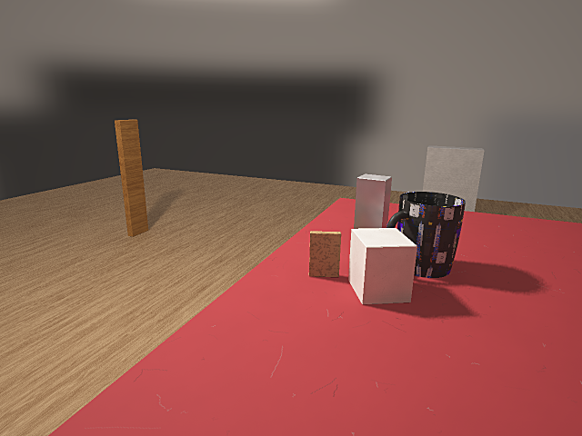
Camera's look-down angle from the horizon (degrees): 17 degrees
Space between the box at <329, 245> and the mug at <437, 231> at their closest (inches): 2.2 inches
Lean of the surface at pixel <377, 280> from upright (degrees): 0 degrees
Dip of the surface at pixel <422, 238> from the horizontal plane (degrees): 87 degrees
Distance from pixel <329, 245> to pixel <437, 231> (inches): 5.3 inches
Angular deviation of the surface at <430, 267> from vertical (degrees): 7 degrees
